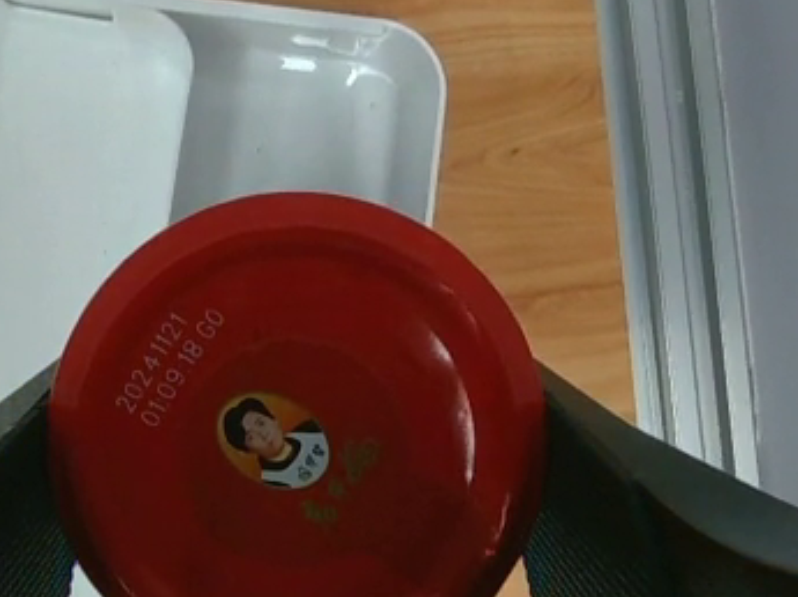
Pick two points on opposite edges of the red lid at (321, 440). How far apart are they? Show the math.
Physical size ≈ 6.2 cm
Edge pixels: (52, 440), (542, 440)
Apparent size = 542 - 52 = 490 px
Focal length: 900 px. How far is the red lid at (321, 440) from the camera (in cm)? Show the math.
Depth = focal length × physical size / apparent size = 900 × 6.2 / 490 = 11.4 cm
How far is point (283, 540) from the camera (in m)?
0.113
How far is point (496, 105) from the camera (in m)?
0.294
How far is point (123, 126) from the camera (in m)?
0.275
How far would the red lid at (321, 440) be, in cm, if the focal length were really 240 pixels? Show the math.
Depth = focal length × physical size / apparent size = 240 × 6.2 / 490 = 3.0 cm
